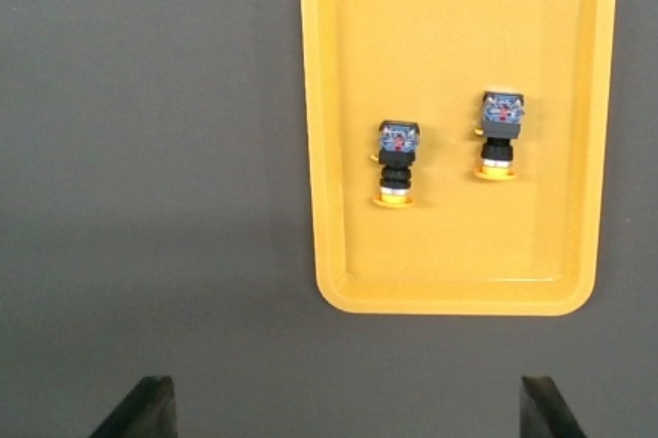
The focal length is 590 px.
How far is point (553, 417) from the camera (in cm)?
12.6
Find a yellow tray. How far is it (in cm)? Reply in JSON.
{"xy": [412, 34], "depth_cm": 53.9}
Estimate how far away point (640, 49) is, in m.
0.528
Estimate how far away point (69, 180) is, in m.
0.608
